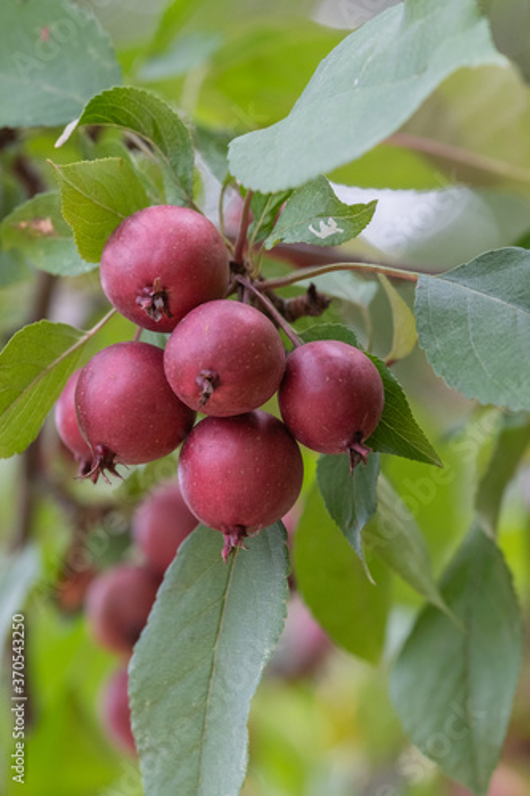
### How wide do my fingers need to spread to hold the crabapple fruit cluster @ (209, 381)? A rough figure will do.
6 cm

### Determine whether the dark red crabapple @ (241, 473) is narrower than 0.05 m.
yes

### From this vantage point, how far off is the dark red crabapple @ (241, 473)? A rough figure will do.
27 cm

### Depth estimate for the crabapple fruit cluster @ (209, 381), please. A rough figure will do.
26 cm

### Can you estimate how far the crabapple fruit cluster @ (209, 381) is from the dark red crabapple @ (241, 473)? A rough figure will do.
2 cm

